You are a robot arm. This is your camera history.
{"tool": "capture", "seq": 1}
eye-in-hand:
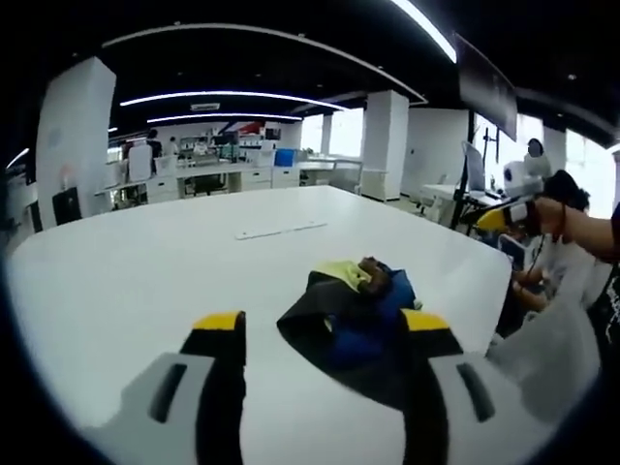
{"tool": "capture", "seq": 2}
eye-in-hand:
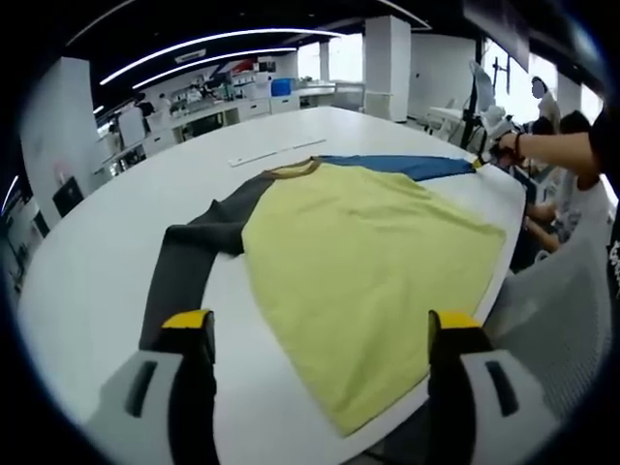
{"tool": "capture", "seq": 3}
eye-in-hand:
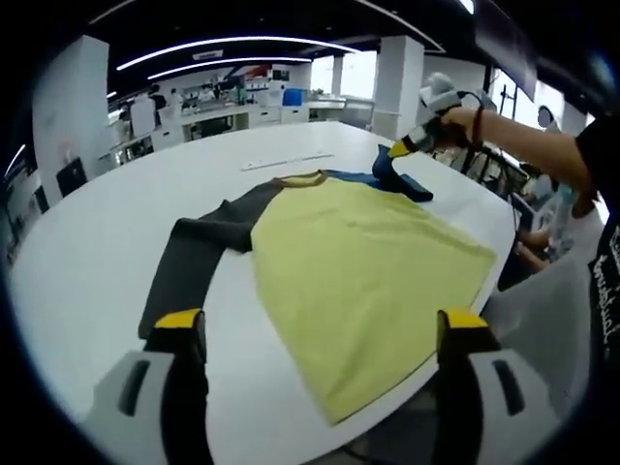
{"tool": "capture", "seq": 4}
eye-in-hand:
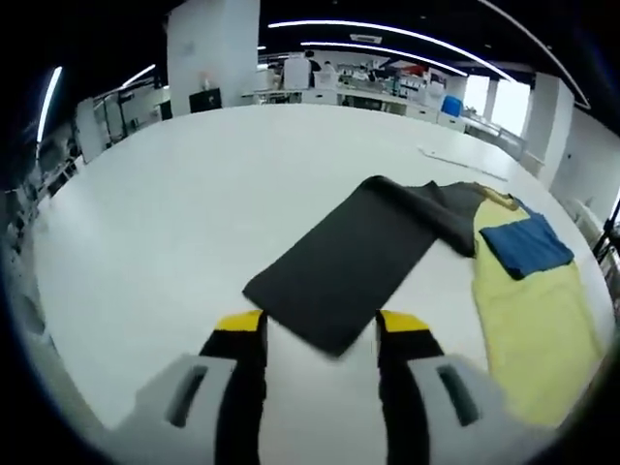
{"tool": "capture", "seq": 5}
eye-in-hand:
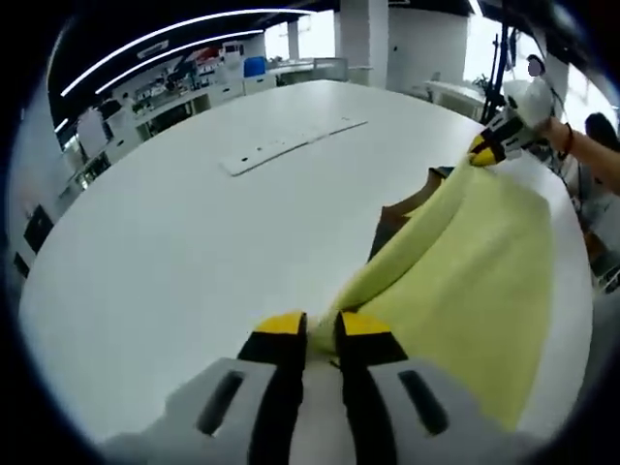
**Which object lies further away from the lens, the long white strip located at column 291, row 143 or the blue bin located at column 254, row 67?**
The blue bin is the more distant one.

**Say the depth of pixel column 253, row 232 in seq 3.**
Approximately 0.30 m.

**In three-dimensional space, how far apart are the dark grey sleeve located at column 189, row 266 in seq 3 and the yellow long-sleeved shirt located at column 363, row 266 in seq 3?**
The distance is about 0.24 m.

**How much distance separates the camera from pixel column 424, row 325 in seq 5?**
Its depth is about 0.11 m.

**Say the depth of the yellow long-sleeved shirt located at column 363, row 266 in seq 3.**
Somewhere near 0.27 m.

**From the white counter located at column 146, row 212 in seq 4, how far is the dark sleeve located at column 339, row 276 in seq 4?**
0.29 m

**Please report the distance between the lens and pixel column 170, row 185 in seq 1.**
Its depth is about 1.71 m.

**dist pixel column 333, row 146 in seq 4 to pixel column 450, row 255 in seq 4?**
About 0.31 m apart.

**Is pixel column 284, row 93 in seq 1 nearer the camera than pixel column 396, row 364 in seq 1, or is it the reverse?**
Pixel column 396, row 364 in seq 1 is closest.

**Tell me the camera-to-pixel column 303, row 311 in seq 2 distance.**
Roughly 0.19 m.

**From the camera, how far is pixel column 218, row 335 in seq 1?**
0.08 m or so.

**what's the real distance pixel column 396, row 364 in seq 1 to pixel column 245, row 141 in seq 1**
Roughly 6.75 m.

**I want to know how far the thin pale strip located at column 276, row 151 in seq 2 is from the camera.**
I'd say 0.53 m.

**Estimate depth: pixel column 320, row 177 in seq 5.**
Estimated at 0.24 m.

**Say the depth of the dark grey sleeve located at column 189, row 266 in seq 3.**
Close to 0.24 m.

